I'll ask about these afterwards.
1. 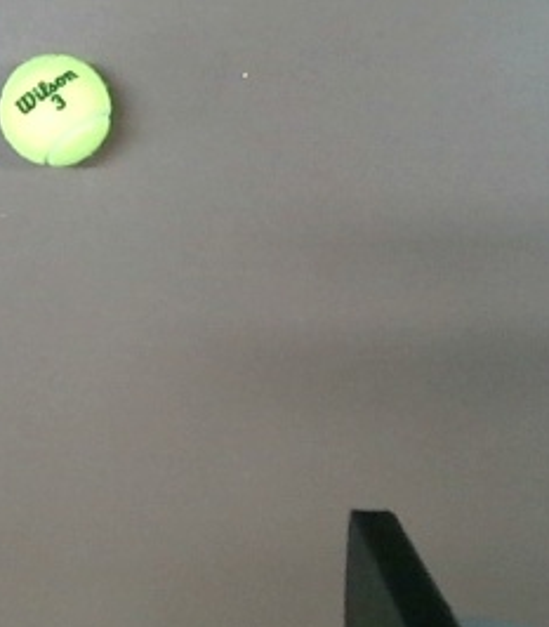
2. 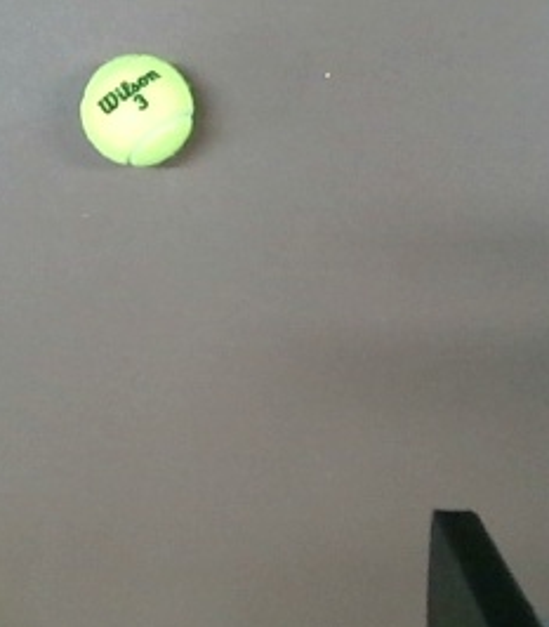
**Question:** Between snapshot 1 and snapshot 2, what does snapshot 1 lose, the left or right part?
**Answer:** left

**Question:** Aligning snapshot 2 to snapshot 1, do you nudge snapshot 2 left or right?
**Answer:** left

